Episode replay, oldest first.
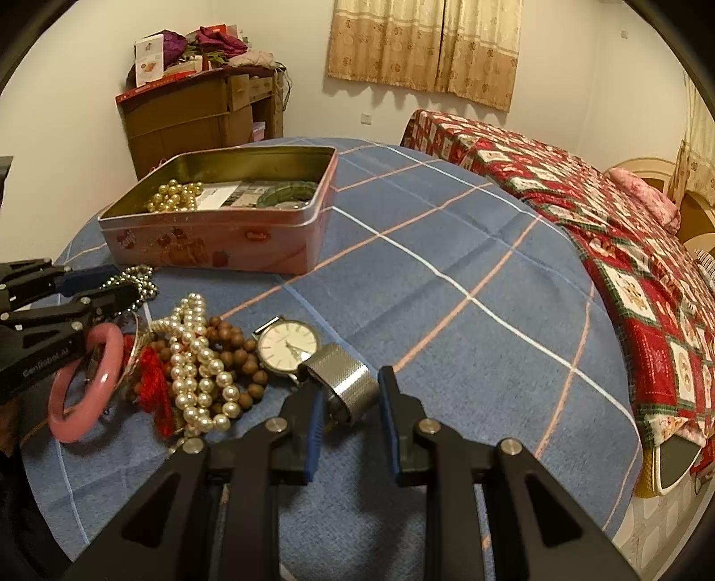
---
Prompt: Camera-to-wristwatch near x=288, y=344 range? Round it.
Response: 13 cm

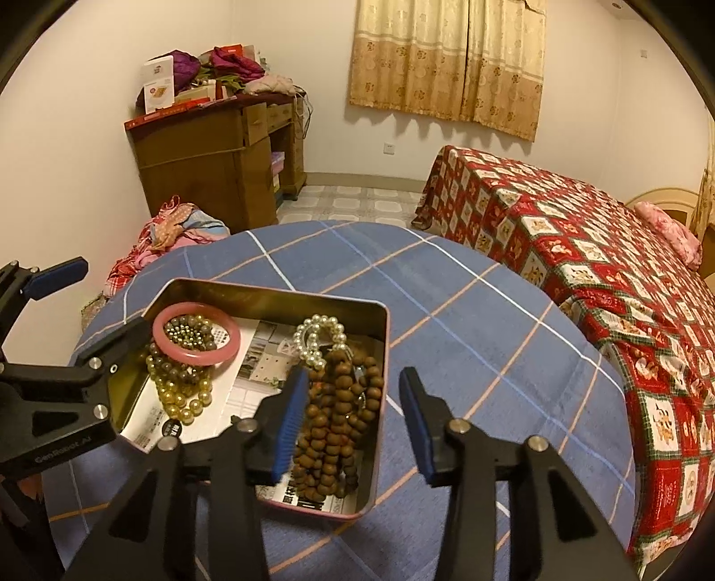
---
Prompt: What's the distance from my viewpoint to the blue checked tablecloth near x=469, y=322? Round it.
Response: 25 cm

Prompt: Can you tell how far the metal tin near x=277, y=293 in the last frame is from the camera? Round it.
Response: 21 cm

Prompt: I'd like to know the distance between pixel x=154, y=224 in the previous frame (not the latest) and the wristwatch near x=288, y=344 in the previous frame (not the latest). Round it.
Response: 14 cm

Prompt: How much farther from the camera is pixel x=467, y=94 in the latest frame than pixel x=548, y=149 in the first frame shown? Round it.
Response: 42 cm

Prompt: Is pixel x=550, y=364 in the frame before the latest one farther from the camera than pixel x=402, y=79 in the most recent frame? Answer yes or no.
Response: no

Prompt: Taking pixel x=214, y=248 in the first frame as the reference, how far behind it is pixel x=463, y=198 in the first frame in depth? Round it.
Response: 11 cm

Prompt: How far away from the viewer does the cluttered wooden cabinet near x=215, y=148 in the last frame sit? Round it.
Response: 87 cm

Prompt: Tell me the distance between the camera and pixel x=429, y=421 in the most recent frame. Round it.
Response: 8 cm

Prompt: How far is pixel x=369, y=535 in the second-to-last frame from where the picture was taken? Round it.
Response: 8 cm

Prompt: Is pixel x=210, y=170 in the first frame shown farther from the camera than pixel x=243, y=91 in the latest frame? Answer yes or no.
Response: no

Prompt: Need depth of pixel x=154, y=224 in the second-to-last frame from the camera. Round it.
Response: 15 cm

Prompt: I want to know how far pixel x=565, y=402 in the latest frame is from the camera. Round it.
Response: 18 cm

